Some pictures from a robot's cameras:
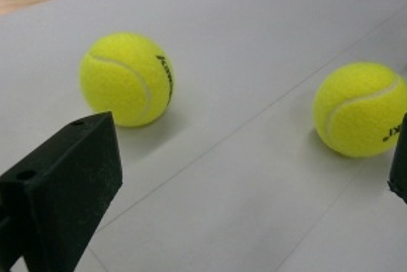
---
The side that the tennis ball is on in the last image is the left.
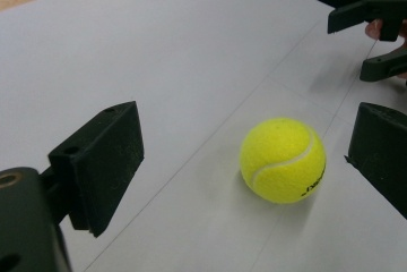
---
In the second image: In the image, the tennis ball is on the right.
